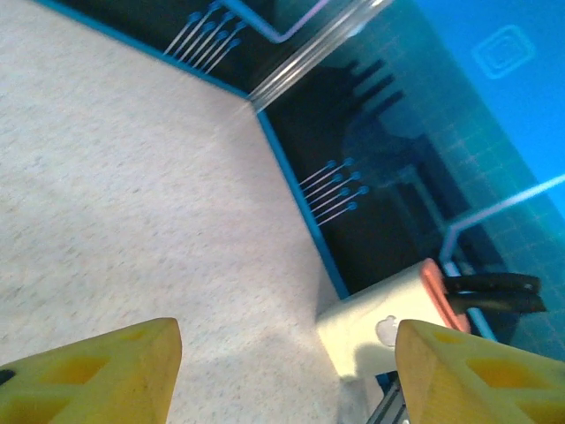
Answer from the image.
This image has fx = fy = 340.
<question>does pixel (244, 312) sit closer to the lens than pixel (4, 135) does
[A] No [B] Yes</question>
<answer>[A] No</answer>
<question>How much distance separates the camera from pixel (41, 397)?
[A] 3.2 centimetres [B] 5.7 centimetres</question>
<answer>[B] 5.7 centimetres</answer>
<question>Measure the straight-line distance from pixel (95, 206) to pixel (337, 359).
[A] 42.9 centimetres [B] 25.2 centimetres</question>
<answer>[A] 42.9 centimetres</answer>
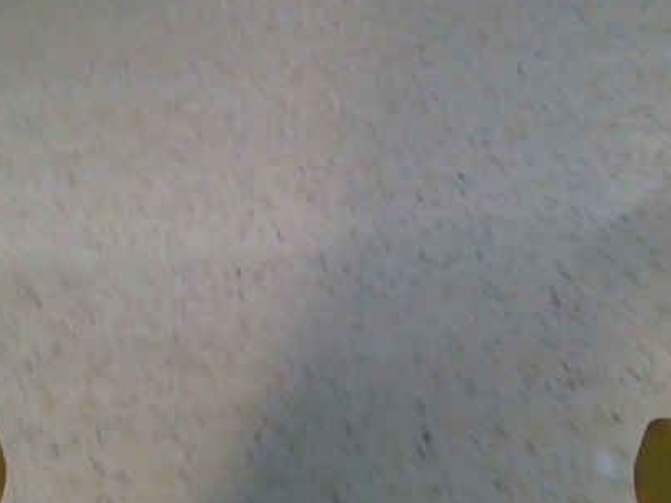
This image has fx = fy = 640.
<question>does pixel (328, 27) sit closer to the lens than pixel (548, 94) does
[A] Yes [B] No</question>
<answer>[B] No</answer>
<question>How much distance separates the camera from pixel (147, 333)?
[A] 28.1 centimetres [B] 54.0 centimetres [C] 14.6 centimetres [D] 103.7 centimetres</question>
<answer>[A] 28.1 centimetres</answer>
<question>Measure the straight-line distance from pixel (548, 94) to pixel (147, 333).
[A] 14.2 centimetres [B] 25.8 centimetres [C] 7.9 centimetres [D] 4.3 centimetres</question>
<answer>[B] 25.8 centimetres</answer>
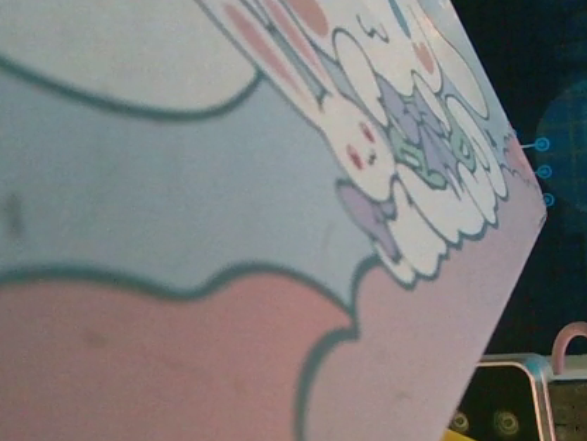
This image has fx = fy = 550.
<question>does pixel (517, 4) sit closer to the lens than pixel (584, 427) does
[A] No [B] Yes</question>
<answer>[A] No</answer>
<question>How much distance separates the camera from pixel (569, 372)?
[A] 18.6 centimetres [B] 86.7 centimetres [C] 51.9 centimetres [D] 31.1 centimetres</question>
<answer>[A] 18.6 centimetres</answer>
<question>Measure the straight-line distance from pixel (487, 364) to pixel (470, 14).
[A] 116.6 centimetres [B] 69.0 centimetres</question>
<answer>[B] 69.0 centimetres</answer>
